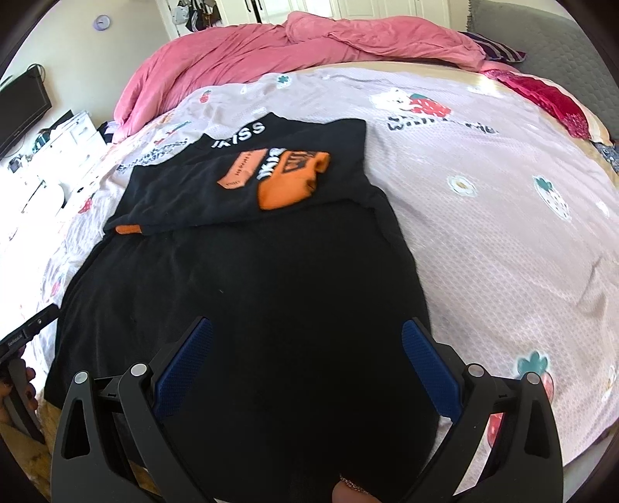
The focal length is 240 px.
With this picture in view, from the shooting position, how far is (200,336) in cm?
9.7

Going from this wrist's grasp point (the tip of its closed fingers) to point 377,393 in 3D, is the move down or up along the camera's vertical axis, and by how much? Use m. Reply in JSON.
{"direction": "down", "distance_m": 0.038}

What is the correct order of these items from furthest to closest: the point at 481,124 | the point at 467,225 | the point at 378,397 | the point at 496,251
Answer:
1. the point at 481,124
2. the point at 467,225
3. the point at 496,251
4. the point at 378,397

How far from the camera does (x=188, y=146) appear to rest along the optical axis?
1.167 feet

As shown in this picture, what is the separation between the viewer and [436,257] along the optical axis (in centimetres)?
15.8

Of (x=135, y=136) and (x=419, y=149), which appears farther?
(x=135, y=136)

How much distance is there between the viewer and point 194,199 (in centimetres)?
23.9

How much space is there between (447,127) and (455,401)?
1.136 ft

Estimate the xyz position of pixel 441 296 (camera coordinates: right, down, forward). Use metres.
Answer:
(0.089, 0.028, 0.138)

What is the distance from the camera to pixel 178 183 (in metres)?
0.29

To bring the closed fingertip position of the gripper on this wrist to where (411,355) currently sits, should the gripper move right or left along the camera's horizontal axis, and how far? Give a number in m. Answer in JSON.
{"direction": "right", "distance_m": 0.047}

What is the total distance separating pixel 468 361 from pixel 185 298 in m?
0.21

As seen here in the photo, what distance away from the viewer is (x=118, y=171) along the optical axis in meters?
0.44

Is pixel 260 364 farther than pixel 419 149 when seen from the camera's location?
No

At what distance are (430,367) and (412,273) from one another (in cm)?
7.5

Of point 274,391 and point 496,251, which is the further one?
point 496,251

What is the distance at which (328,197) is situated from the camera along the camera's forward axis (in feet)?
0.69

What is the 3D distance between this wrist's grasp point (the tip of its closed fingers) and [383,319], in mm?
44

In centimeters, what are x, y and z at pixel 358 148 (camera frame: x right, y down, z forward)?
(5.8, -12.1, 24.8)

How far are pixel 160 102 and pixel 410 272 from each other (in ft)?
3.74

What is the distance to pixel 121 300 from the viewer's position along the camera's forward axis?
0.18 metres

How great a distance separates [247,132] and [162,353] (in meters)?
0.34

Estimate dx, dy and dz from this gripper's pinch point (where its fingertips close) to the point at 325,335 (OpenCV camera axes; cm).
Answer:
(0.9, 1.2, 0.5)

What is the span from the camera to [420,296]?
13.2cm

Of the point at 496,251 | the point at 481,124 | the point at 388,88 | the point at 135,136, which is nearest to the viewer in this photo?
the point at 496,251

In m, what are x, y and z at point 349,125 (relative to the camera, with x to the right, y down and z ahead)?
(0.057, -0.175, 0.284)
